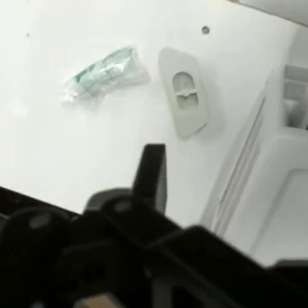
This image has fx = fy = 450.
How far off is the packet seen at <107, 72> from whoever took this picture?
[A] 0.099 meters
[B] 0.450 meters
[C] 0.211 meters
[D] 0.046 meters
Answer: B
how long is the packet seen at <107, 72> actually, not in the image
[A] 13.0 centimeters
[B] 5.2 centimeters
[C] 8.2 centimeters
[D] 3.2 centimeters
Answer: C
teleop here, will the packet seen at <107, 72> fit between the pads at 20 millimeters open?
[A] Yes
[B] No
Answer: B
